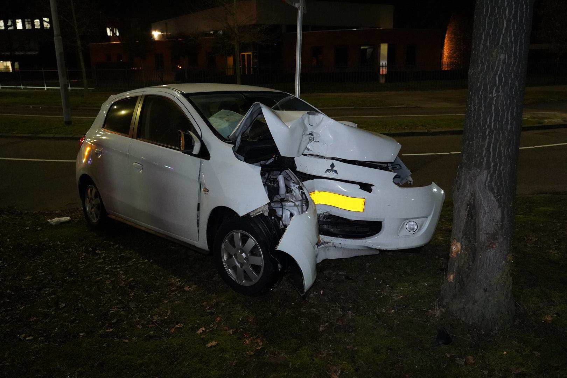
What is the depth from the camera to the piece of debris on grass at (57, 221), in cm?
656.6
